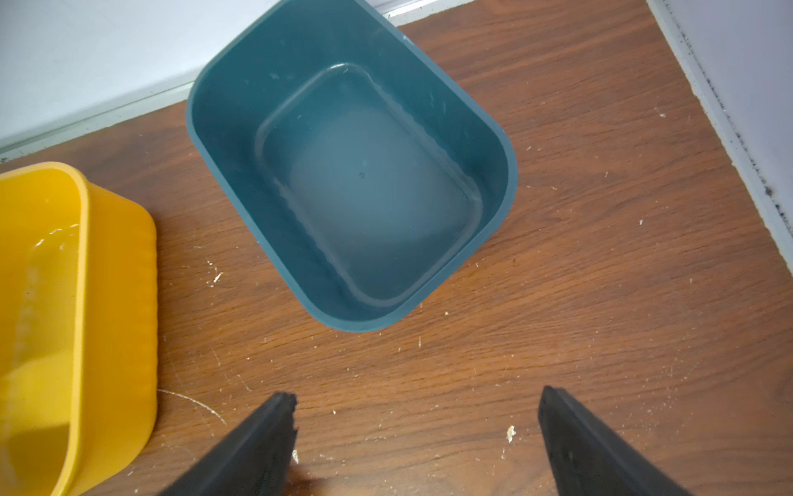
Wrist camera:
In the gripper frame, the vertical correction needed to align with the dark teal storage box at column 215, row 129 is 68mm up.
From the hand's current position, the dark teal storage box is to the left.
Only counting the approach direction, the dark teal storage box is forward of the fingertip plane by 190mm.
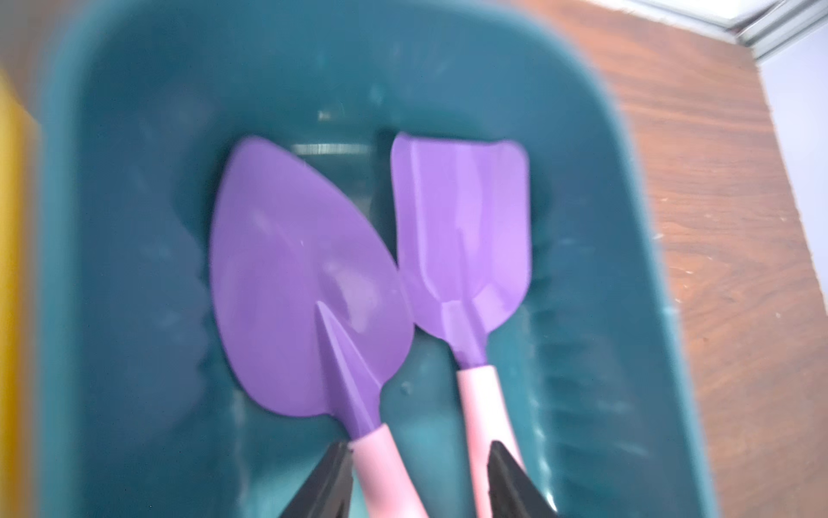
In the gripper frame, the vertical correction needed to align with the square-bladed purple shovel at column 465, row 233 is 45mm up.
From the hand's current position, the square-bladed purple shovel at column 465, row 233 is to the right.
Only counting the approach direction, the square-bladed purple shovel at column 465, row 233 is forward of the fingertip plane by 64mm.
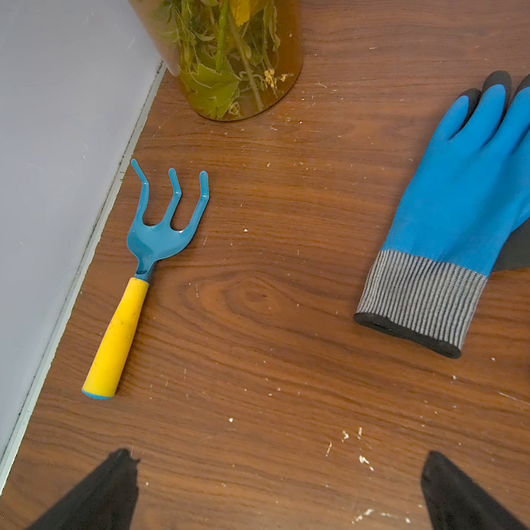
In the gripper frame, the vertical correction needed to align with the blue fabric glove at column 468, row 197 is 41mm up.
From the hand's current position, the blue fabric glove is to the right.
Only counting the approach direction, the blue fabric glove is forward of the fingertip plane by 179mm.
